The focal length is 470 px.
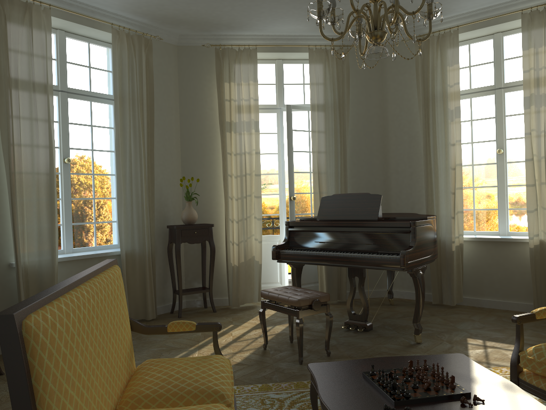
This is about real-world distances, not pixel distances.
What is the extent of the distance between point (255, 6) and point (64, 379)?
15.8 ft

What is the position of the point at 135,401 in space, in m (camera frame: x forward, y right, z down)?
(2.01, -0.58, 0.83)

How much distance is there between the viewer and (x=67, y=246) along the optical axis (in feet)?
17.6

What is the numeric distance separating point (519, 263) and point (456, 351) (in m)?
1.95

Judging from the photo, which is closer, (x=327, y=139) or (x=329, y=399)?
(x=329, y=399)

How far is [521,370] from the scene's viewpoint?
258 centimetres

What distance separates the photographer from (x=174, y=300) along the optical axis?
19.6ft

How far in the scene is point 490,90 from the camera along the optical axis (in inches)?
237

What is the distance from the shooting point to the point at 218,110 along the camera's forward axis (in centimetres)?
616

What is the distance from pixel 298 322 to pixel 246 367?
0.57 metres

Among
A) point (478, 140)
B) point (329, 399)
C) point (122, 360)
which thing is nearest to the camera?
point (329, 399)

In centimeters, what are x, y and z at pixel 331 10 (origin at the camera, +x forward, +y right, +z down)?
(268, 33, -110)

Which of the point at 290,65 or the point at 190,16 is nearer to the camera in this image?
the point at 190,16

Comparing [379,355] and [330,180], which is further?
[330,180]

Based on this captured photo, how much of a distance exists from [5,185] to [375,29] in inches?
150

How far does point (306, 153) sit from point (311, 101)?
2.40ft

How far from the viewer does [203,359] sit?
7.96 feet

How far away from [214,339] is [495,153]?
4787 millimetres

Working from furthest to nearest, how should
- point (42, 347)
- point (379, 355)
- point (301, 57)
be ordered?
point (301, 57) → point (379, 355) → point (42, 347)

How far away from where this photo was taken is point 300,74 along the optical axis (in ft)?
22.3

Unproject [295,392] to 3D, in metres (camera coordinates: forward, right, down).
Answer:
(3.39, 0.16, 1.34)

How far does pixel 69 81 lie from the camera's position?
5.45 m

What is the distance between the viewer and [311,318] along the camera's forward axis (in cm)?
551
